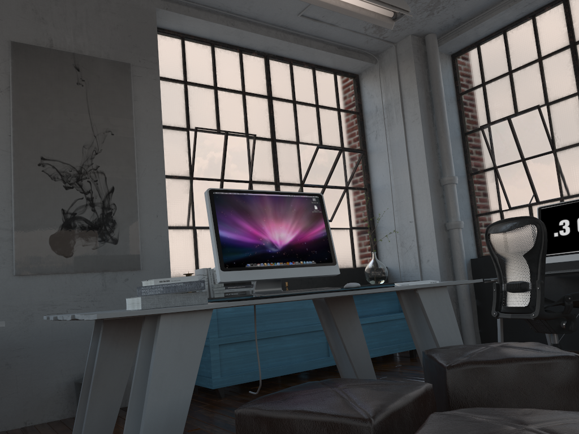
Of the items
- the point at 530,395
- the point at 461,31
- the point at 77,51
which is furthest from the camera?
the point at 461,31

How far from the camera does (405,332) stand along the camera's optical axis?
15.4 feet

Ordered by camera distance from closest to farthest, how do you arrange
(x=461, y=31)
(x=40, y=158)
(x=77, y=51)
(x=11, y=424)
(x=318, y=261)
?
(x=318, y=261)
(x=11, y=424)
(x=40, y=158)
(x=77, y=51)
(x=461, y=31)

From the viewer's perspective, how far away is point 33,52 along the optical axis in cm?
358

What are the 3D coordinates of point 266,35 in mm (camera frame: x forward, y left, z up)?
(4819, 220, 1877)

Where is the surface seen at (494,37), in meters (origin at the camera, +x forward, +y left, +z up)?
(5.15, -2.11, 2.00)

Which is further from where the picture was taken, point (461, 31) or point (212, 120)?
point (461, 31)

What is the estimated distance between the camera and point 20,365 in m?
3.26

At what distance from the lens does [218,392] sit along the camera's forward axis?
11.8ft

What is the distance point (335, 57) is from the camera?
5380mm

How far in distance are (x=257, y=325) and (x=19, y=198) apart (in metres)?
1.89

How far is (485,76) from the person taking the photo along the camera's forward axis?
5245 millimetres

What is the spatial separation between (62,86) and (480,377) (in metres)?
3.40

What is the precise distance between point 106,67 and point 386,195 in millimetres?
3096

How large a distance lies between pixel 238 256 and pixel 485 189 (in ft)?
12.1

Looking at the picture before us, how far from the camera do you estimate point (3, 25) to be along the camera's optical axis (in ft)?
11.5

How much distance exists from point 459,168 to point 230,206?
3.58 metres

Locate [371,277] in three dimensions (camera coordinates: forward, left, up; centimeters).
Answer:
(495, -81, -46)

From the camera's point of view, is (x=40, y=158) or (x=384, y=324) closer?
(x=40, y=158)

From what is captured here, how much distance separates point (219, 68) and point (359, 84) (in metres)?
1.81

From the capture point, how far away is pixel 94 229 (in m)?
3.63

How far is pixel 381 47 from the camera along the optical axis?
5455 millimetres

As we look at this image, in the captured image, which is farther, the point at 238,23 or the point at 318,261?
the point at 238,23
